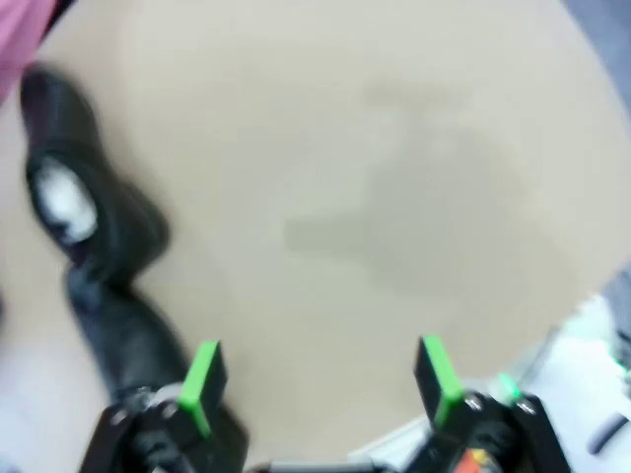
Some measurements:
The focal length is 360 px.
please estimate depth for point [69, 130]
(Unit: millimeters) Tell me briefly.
Its depth is about 237 millimeters.
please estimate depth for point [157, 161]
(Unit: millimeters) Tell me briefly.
Its depth is about 302 millimeters.
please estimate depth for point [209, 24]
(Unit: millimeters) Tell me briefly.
Its depth is about 273 millimeters.
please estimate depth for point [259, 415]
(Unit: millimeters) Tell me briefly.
Its depth is about 345 millimeters.
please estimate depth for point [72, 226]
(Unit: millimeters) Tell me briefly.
Its depth is about 249 millimeters.
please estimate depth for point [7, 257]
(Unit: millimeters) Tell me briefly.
Its depth is about 343 millimeters.
